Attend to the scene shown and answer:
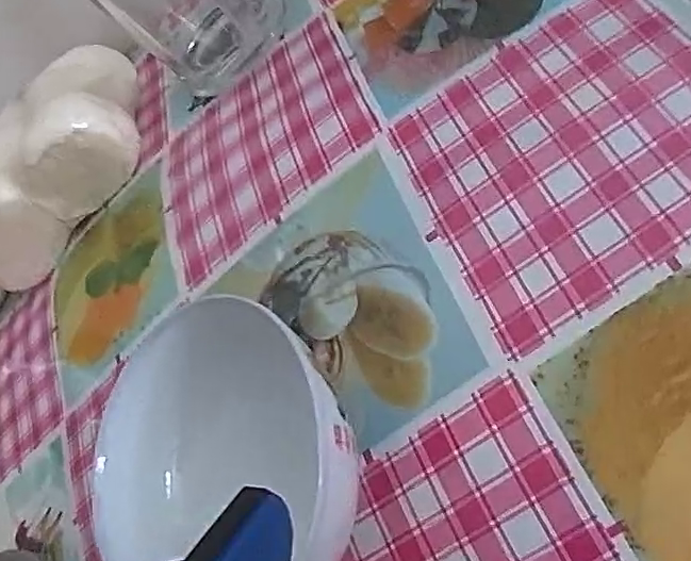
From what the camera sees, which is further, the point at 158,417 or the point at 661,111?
the point at 158,417

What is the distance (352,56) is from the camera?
12.44 inches

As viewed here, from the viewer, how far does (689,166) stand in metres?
0.193

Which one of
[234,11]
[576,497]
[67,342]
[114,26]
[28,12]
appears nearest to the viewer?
[576,497]

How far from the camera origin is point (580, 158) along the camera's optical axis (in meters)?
0.219

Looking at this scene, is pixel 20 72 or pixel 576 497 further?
pixel 20 72

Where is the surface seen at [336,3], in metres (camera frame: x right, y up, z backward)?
(-0.013, 0.155, -0.351)

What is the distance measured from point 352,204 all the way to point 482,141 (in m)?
0.060

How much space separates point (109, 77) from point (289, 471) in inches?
11.84

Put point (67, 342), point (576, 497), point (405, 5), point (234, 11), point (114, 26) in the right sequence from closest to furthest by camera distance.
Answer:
point (576, 497), point (405, 5), point (234, 11), point (67, 342), point (114, 26)

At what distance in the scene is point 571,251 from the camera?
20.7 cm

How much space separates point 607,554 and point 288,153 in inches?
8.84

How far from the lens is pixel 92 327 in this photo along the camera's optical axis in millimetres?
364

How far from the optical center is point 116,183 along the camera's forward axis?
1.308 ft

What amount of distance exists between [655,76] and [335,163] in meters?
0.140

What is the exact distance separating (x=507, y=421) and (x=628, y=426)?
3.9 centimetres

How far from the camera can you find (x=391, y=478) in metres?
0.216

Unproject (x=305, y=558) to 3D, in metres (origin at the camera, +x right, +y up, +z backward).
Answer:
(-0.014, -0.071, -0.161)

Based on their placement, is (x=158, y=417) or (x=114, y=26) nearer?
(x=158, y=417)

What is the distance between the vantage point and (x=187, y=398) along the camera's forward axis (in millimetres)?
239

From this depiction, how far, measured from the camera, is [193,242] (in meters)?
0.330

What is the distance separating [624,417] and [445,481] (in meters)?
0.062

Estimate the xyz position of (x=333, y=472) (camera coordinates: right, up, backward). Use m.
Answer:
(-0.005, -0.050, -0.170)
